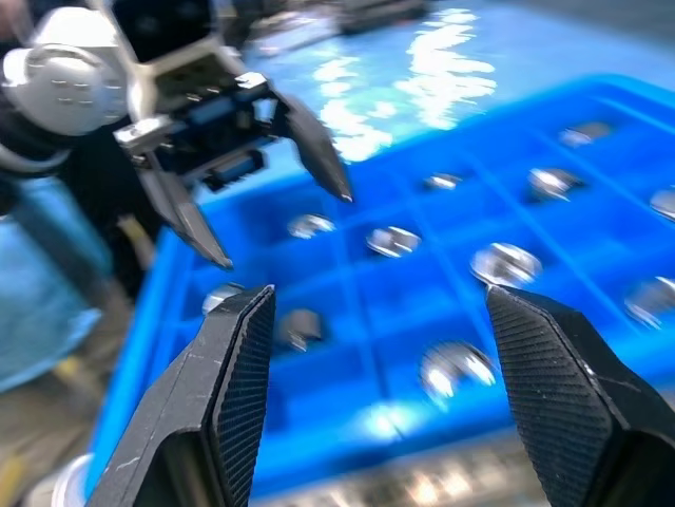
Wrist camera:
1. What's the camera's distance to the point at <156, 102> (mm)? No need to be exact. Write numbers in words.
One hundred eighty-nine millimetres
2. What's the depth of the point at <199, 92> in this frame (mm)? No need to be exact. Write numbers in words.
One hundred eighty-nine millimetres
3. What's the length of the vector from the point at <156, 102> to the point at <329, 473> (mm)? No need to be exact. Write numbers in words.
One hundred seventy-two millimetres
